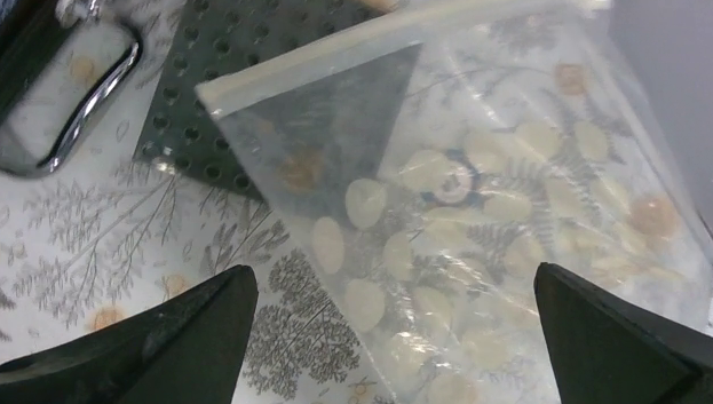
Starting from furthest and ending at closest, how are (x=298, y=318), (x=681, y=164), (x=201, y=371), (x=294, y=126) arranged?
1. (x=681, y=164)
2. (x=298, y=318)
3. (x=294, y=126)
4. (x=201, y=371)

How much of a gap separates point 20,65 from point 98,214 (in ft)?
0.277

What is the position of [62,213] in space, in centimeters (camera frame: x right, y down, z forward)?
(-16.5, 0.7, 29.1)

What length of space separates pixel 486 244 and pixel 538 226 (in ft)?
0.122

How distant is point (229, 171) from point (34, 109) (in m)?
0.113

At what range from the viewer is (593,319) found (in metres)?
0.101

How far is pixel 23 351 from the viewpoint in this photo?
0.292 m

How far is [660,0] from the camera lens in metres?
0.276

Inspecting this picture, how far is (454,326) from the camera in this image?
31.4 centimetres

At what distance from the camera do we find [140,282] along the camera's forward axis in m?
0.296

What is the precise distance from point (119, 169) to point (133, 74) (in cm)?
5.4

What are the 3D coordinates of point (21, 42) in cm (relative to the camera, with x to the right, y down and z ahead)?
(-16.2, -7.7, 25.5)

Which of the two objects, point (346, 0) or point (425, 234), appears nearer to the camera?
point (346, 0)

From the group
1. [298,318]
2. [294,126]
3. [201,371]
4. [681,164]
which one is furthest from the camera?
[681,164]

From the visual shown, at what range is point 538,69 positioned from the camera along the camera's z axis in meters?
0.312

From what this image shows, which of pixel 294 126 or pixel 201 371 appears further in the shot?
pixel 294 126

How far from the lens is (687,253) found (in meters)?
0.327

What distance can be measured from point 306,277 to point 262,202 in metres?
0.053

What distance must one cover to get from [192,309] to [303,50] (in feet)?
0.405

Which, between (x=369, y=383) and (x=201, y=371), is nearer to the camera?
(x=201, y=371)

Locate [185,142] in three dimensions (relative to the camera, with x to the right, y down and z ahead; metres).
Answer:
(-0.089, -0.031, 0.270)

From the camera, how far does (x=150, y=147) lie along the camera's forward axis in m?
0.266

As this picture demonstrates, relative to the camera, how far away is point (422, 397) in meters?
0.314
